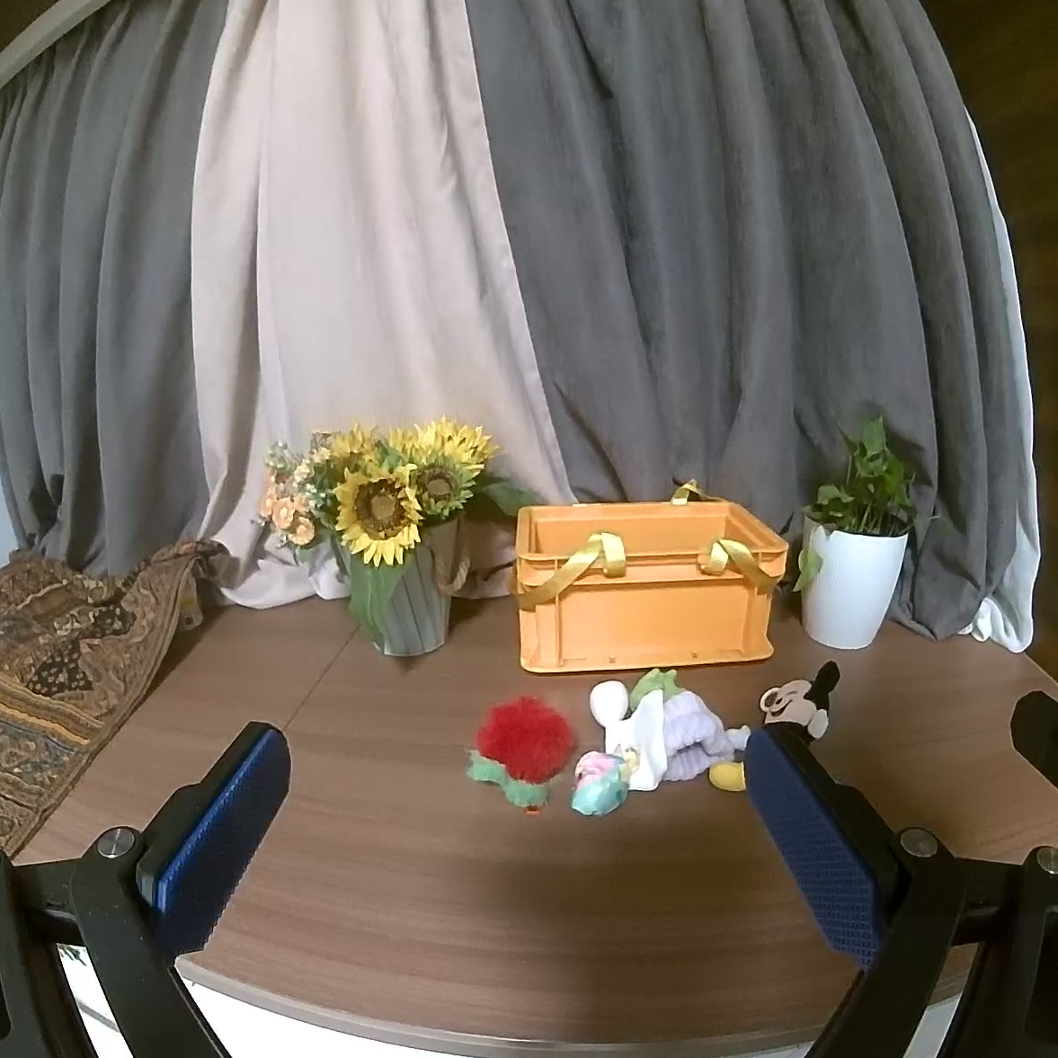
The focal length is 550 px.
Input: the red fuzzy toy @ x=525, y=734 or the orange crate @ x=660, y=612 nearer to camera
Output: The red fuzzy toy, by the look of it.
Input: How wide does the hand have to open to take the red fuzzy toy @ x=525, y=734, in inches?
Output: Somewhere near 3.0 inches.
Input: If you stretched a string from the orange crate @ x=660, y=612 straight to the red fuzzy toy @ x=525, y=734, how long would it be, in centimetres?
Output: They're about 22.8 centimetres apart.
